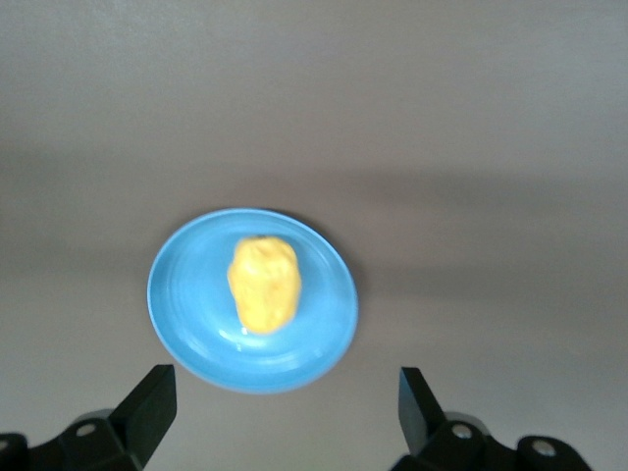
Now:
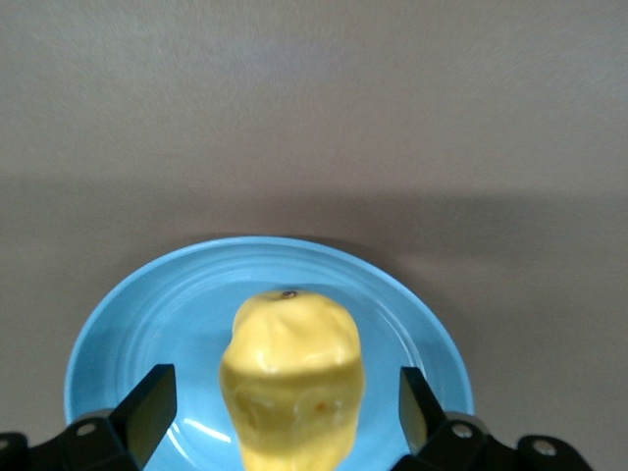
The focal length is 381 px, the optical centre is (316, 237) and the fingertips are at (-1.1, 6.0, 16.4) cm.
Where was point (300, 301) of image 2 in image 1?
[267, 240]
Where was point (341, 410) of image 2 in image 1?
[285, 289]
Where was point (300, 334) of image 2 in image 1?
[266, 254]
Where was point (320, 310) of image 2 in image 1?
[276, 244]
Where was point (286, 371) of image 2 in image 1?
[259, 271]
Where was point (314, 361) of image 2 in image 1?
[272, 266]
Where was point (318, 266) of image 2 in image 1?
[278, 224]
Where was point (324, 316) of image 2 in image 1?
[278, 247]
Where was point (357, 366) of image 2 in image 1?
[293, 271]
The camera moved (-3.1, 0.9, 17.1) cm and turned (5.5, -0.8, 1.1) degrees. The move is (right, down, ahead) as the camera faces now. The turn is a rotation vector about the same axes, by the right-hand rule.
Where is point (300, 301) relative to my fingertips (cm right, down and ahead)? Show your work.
Same point in image 1: (267, 240)
Lens distortion: small
Without the rotation = (267, 240) rotated by (-5.5, 0.8, -1.1) degrees = (273, 278)
Shift in x = 273 - 300 = -27 px
Pixels from centre = 273 - 316 = -43 px
Depth = (focal length × move right - pixels from centre × move ahead) / shift = (381 × (-3.1) - (-43) × 17.1) / (-27) = (-1181.1 - (-735.3)) / (-27) = -445.8 / (-27) = 16.5 cm
Right of the camera = (x - centre x) × depth / focal length = (300 - 316) × 16.5 / 381 = -0.7 cm
Down from the camera = (y - centre y) × depth / focal length = (301 - 237) × 16.5 / 381 = 2.8 cm
From the fingertips = (right, down, depth) - fingertips = (-0.7, 2.8, 16.5) - (-1.1, 6.0, 16.4) = (0.4, -3.2, 0.1) cm
Between the fingers? no
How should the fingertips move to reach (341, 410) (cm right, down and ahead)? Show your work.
Same point in image 1: (285, 289)
Lens distortion: small
Without the rotation = (285, 289) rotated by (-5.5, 0.8, -1.1) degrees = (291, 327)
Shift in y = 327 - 410 = -83 px
Pixels from centre = 327 - 237 = 90 px
Depth = (focal length × move down - pixels from centre × move ahead) / shift = (381 × 0.9 - 90 × 17.1) / (-83) = (342.9 - 1539) / (-83) = -1196.1 / (-83) = 14.4 cm
Right of the camera = (x - centre x) × depth / focal length = (341 - 316) × 14.4 / 381 = 0.9 cm
Down from the camera = (y - centre y) × depth / focal length = (410 - 237) × 14.4 / 381 = 6.5 cm
From the fingertips = (right, down, depth) - fingertips = (0.9, 6.5, 14.4) - (-1.1, 6.0, 16.4) = (2.0, 0.5, -2.0) cm
Between the fingers? maybe
